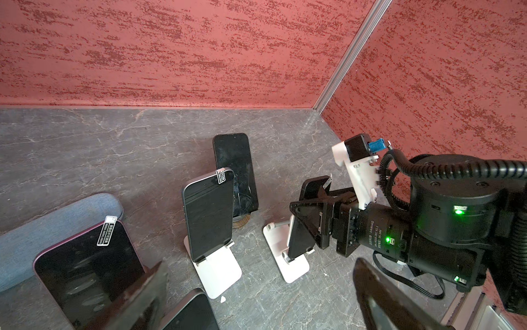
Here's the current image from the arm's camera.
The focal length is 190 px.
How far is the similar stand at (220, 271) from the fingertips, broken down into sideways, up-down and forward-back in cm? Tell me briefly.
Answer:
7.0 centimetres to the left, 21.7 centimetres down and 15.2 centimetres forward.
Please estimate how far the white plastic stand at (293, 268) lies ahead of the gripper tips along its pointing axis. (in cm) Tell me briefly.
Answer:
Looks like 18.5 centimetres.
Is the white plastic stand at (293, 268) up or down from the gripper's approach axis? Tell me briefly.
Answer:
Move down.
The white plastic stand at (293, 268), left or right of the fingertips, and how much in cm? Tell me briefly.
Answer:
6.8 centimetres to the right, approximately.
